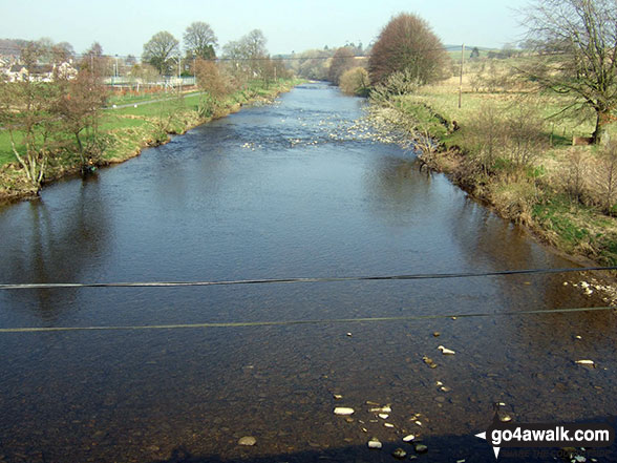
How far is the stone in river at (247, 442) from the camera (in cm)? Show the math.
Endpoints: (237, 441), (256, 441)
True span ≈ 31.5 cm
Span in pixels = 256 − 237 = 19 px
Focal length ≈ 510 px
Distance = focal length × true span ÷ span in pixels = 510 × 31.5 ÷ 19 = 845.5 cm
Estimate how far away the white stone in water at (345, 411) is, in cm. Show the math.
Endpoints: (333, 411), (354, 411)
True span ≈ 38.4 cm
Span in pixels = 354 − 333 = 21 px
Distance = focal length × true span ÷ span in pixels = 510 × 38.4 ÷ 21 = 932.6 cm
